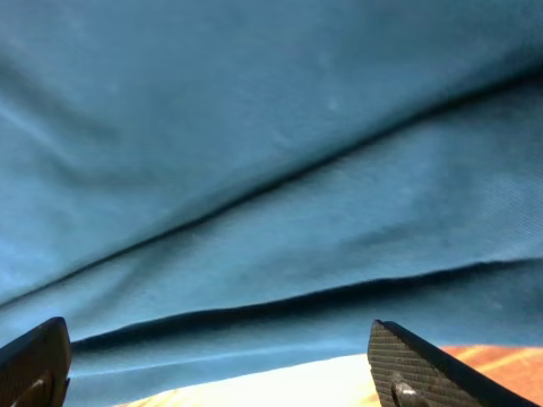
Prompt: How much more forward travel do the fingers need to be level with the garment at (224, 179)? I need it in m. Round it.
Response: 0.10 m

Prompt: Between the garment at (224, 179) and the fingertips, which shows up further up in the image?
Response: the garment at (224, 179)

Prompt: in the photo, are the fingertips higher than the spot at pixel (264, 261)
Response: no

